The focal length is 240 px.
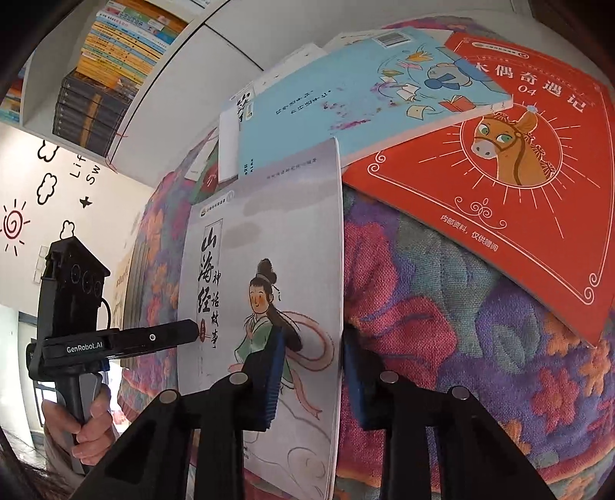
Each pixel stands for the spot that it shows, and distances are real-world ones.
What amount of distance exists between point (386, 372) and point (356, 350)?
19mm

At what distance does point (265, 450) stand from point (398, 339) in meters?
0.114

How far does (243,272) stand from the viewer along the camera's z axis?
159 millimetres

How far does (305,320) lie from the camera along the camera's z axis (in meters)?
0.124

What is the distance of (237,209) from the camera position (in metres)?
0.177

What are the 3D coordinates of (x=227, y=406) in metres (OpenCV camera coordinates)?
(-0.026, 0.042, 0.062)

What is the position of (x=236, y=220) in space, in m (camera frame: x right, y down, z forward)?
(-0.057, -0.039, 0.174)

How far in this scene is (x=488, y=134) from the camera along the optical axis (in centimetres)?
8.7

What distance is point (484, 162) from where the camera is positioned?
88mm

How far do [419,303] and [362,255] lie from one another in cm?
3.9

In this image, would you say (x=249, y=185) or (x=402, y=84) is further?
(x=249, y=185)

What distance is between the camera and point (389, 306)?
0.106 m

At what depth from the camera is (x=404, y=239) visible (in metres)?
0.110

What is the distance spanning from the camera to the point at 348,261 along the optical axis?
125mm

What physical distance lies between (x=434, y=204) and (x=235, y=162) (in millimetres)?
187

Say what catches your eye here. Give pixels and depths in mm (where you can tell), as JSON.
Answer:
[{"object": "light blue paperback", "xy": [346, 100], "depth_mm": 142}, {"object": "red donkey-cover book", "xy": [519, 184]}]

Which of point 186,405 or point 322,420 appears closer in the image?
point 186,405

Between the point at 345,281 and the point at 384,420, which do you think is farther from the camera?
the point at 345,281
